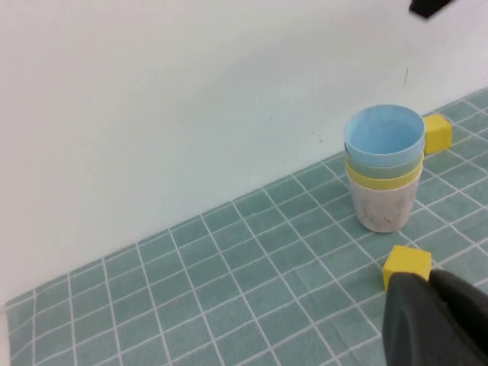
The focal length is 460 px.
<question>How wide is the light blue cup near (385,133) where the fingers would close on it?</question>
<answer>approx. 77 mm</answer>
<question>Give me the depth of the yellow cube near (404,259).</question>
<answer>approx. 458 mm</answer>
